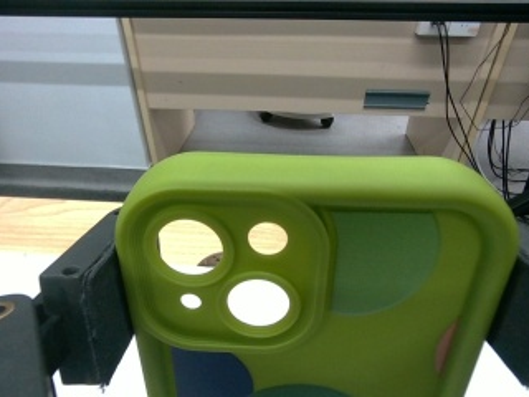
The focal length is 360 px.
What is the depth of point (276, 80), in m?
1.221
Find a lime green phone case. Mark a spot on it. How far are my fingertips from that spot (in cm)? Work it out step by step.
Where the fingertips would meet: at (294, 225), depth: about 11.2 cm
Lime green phone case: at (387, 270), depth: about 8.1 cm
Forward = object depth - fingertip depth = 8.1 - 11.2 = -3.1 cm
Right of the fingertips: about 1.8 cm
Down from the fingertips: about 0.8 cm
Total distance = sqrt(forward^2 + right^2 + down^2) = sqrt((-3.1)^2 + 1.8^2 + 0.8^2) = 3.7 cm
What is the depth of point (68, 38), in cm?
117.2
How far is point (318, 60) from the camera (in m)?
1.167
